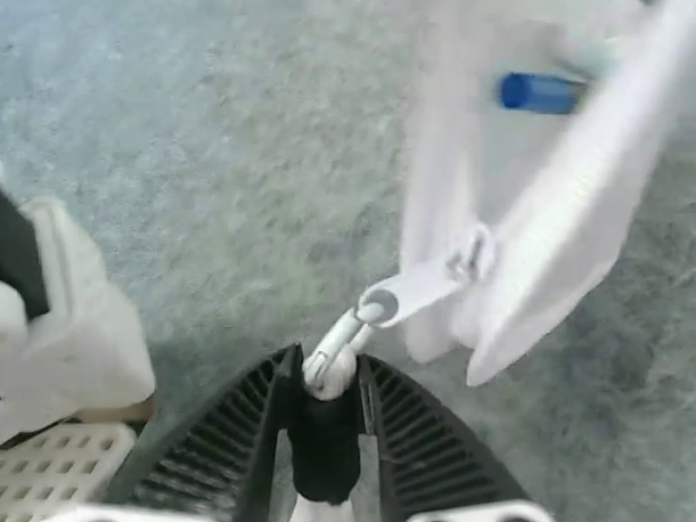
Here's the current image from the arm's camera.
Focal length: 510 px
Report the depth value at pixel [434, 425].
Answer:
9.8 cm
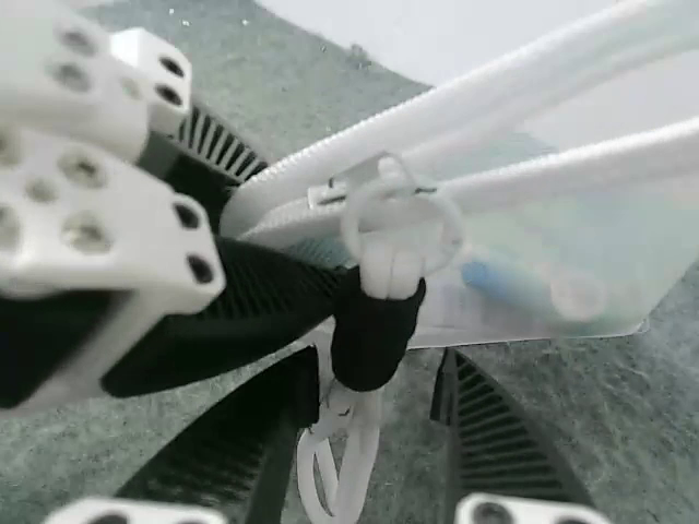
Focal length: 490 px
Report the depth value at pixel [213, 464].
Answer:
8.4 cm
